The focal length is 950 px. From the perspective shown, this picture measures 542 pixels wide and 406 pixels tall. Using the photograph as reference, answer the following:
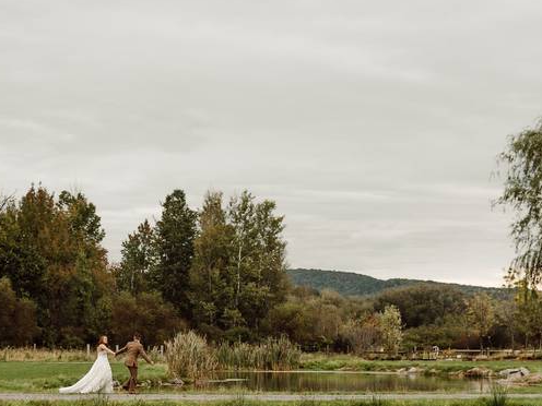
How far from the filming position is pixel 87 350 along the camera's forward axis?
5272cm

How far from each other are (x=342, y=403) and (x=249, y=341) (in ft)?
150

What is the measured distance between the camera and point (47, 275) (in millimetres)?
63465

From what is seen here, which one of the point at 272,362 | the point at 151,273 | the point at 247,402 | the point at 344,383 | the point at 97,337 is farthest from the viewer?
the point at 151,273

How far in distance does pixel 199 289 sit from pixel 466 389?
4479 centimetres

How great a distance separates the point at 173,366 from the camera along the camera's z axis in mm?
33413

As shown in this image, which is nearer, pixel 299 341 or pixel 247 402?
pixel 247 402

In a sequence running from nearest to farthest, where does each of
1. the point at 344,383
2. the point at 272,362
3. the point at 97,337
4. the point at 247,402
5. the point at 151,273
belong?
the point at 247,402
the point at 344,383
the point at 272,362
the point at 97,337
the point at 151,273

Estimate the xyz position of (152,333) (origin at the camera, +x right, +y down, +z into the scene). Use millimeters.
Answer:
(-8043, 8860, 64863)

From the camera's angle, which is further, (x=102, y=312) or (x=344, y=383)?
(x=102, y=312)

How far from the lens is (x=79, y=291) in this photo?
217ft

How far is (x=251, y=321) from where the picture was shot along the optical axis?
7351cm

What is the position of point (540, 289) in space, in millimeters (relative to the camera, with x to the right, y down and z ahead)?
(9966, 3214, 35092)

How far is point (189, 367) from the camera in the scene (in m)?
33.3

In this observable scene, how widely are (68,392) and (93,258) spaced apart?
49.5 m

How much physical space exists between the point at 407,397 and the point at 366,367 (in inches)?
1028

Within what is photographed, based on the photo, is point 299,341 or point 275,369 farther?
point 299,341

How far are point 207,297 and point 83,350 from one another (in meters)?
17.1

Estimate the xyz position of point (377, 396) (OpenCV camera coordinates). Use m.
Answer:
(2.69, 4.90, 24.06)

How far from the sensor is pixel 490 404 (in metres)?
21.7

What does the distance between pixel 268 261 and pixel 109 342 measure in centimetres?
1433

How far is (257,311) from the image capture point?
7362cm

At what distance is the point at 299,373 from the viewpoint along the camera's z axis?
44.1m
